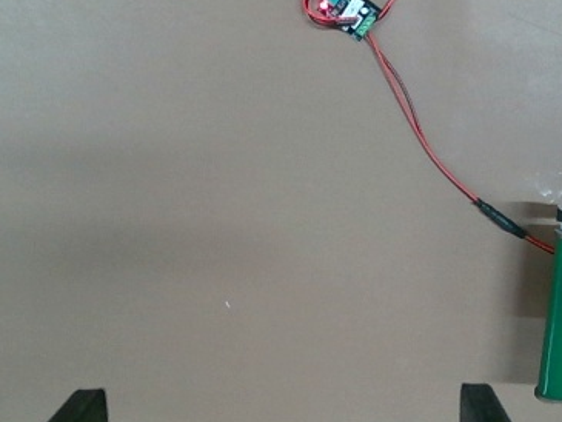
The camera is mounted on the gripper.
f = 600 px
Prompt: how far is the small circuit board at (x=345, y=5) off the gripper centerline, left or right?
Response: 2.8 cm right

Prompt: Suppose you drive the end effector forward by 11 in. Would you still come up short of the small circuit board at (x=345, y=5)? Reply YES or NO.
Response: YES

